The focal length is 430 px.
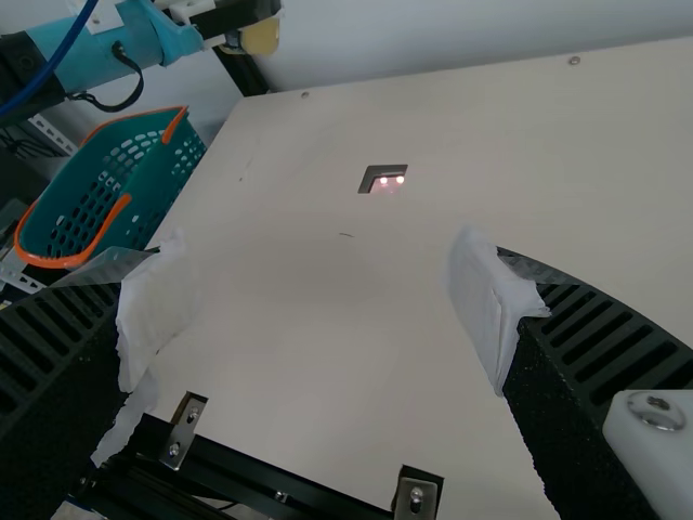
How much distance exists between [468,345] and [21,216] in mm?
1192

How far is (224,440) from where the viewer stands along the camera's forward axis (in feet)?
1.50

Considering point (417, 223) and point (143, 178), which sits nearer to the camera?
point (417, 223)

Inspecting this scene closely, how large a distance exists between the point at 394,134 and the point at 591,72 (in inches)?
10.41

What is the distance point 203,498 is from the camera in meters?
0.45

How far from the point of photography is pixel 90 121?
1.16 meters

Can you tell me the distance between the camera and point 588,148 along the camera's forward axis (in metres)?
0.48

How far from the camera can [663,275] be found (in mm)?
382

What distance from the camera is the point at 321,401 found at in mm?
440

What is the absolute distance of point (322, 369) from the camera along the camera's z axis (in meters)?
0.46

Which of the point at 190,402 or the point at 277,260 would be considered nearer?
the point at 190,402

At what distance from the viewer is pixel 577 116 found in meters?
0.51

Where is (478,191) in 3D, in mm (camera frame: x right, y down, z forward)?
(157, -82, 509)

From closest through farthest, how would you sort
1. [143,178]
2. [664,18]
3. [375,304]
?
[375,304] < [664,18] < [143,178]

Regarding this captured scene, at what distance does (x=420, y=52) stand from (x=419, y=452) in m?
0.59

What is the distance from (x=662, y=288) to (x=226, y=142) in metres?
0.69

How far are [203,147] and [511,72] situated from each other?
0.59m

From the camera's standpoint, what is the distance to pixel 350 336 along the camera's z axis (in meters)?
0.47

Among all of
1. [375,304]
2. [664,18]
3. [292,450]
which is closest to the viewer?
[292,450]

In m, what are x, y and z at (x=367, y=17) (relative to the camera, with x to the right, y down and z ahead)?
(0.031, -0.376, 0.655)

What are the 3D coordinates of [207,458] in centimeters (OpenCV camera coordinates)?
(-15.0, 21.4, 45.3)

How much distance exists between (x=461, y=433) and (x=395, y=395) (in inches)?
2.78
